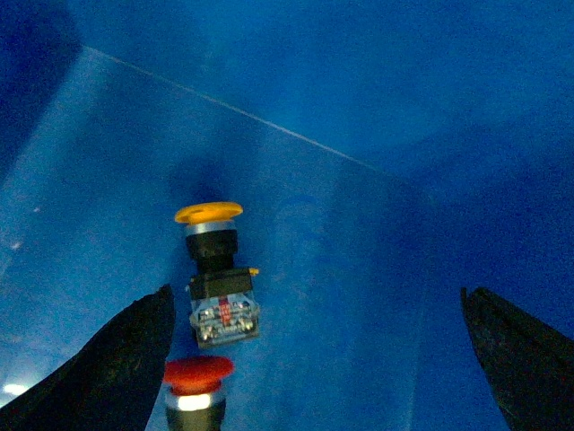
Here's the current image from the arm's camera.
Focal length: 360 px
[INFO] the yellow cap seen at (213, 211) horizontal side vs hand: left
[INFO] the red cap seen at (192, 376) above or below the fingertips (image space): below
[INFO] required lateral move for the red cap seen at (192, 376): left
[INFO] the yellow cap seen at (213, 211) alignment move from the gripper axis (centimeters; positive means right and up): -4.8, -2.3
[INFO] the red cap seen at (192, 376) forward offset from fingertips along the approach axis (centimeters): 3.5
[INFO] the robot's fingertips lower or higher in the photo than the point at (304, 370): higher
